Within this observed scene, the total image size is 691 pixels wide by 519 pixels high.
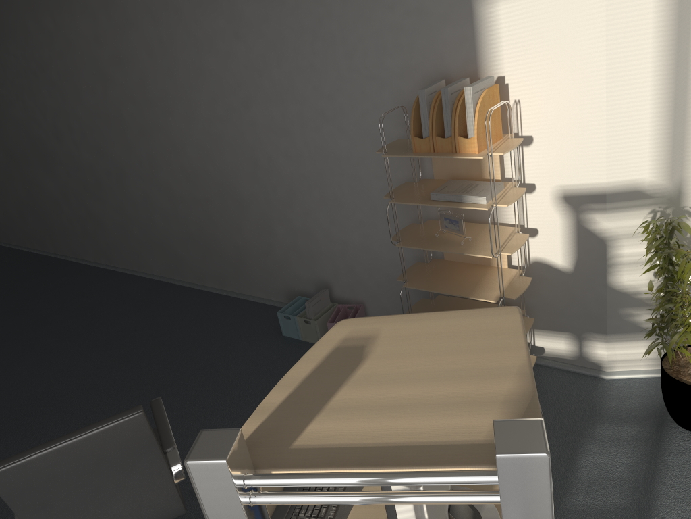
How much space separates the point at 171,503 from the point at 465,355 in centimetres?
155

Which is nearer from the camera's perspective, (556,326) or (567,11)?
(567,11)

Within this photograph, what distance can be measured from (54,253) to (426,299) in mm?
5017

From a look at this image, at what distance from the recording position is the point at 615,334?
10.4ft

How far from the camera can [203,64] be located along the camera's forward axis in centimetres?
407

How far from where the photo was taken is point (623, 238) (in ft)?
9.60

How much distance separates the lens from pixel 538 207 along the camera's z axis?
3.08 m

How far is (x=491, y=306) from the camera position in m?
3.42

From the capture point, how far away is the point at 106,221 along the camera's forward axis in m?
5.82

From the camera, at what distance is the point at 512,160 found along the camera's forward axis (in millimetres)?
3052

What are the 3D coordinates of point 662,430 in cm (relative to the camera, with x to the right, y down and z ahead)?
(152, 82, 286)

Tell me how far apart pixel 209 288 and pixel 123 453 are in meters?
3.25

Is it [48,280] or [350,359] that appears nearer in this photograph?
[350,359]

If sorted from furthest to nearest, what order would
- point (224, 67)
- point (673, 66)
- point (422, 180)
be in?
point (224, 67) → point (422, 180) → point (673, 66)

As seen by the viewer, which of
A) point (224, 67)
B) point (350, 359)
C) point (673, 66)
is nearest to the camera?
point (350, 359)

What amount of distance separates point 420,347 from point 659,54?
2.06 m

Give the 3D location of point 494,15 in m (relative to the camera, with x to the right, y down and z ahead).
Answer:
(0.69, -1.14, 2.79)

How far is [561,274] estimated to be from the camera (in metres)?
3.17

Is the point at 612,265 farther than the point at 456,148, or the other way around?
the point at 612,265

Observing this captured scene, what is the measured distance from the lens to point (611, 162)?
278 cm

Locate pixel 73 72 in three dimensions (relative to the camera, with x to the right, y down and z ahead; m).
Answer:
(-2.29, -1.57, 5.04)

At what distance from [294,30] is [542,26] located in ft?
4.81

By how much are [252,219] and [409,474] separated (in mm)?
3727
